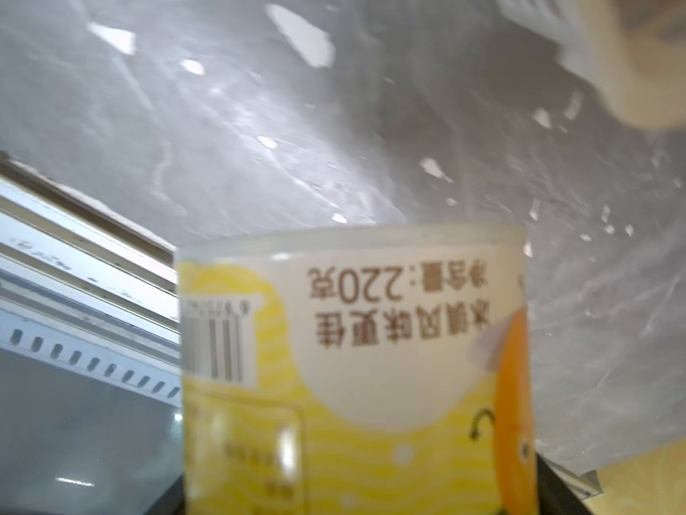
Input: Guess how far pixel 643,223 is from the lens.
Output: 18.7 cm from the camera.
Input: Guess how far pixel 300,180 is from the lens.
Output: 17.1 cm from the camera.
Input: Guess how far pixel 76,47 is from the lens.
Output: 13.9 cm from the camera.
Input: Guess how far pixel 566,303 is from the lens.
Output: 22.7 cm from the camera.
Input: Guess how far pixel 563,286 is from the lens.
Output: 21.7 cm from the camera.
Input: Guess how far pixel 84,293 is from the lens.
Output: 21.1 cm from the camera.
